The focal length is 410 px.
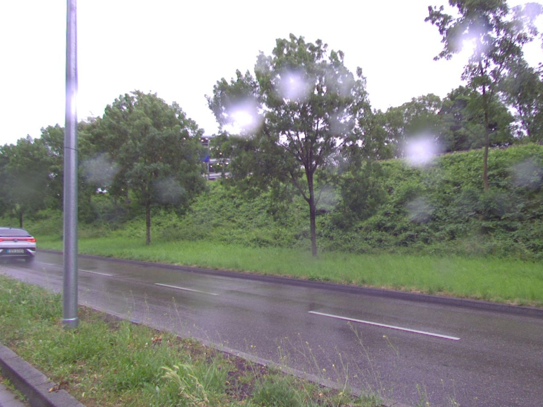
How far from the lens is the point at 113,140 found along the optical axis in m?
25.9

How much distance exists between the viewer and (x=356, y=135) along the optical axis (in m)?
15.3

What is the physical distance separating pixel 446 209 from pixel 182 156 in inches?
671

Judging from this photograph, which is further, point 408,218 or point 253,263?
point 408,218

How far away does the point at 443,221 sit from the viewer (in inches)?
750

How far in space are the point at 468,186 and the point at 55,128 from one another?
34806mm

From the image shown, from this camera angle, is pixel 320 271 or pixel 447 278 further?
pixel 320 271

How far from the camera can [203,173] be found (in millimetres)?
27805

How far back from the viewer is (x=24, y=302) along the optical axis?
301 inches

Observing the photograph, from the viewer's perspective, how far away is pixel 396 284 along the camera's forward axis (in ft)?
33.9

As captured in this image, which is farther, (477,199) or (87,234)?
(87,234)

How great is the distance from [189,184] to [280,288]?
47.2 feet

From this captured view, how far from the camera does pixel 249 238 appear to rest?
980 inches

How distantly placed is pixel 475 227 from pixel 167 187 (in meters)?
17.1

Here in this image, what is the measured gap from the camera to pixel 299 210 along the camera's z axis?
26.9 metres

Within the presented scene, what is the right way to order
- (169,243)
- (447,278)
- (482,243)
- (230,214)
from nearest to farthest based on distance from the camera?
(447,278) → (482,243) → (169,243) → (230,214)

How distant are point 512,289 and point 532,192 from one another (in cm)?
1193

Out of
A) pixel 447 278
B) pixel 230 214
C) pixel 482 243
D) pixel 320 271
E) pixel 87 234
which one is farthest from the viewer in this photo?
pixel 87 234

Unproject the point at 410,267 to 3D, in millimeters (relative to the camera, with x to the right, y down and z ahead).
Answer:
(4534, 2037, 12874)

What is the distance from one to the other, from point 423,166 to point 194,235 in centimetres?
1657

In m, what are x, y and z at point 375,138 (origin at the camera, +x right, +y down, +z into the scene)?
(4.16, -2.53, 16.07)

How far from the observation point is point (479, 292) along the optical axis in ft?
28.8

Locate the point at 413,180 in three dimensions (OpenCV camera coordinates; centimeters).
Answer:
(866, -136, 2425)
